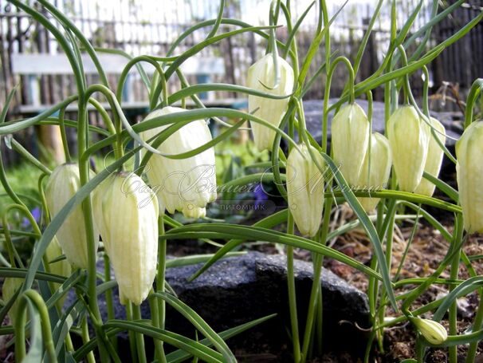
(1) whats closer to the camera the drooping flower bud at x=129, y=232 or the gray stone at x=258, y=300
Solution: the drooping flower bud
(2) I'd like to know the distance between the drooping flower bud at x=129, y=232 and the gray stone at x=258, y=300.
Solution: 140 millimetres
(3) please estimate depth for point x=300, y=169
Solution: 318 millimetres
